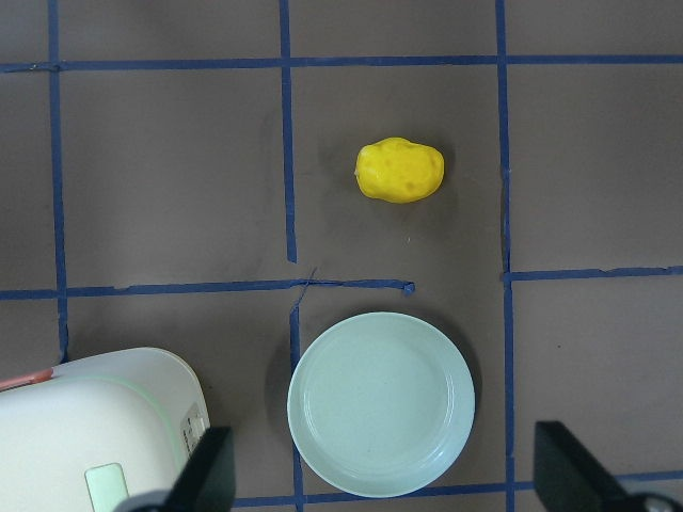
The distance between the lens and the small pale green button near (108, 490) is 350mm.
The lateral and vertical move bringing the gripper in line with the small pale green button near (108, 490) is 181mm left and 126mm down.
